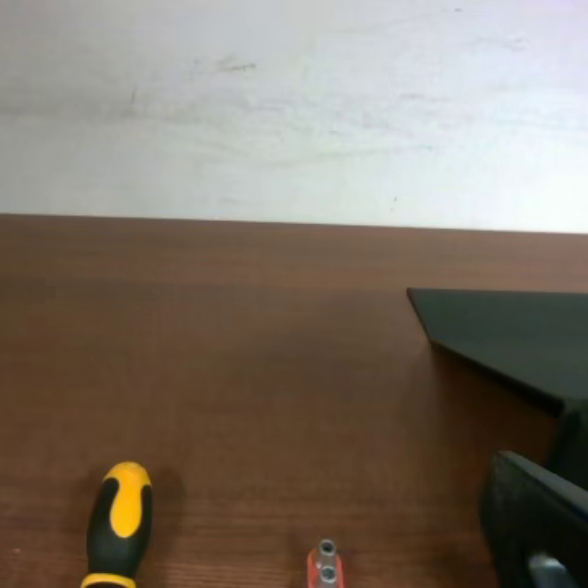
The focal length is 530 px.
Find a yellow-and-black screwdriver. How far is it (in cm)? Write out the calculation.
Pixel: (121, 516)
Edges: (89, 522), (149, 529)
Apparent size = √((149 − 89)² + (529 − 522)²) = 60 px
Real size ≈ 2.8 cm
Distance from the camera = focal length × real size / apparent size = 530 × 2.8 / 60 = 24.7 cm
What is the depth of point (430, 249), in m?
0.572
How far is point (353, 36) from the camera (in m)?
0.525
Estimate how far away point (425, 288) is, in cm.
49.8
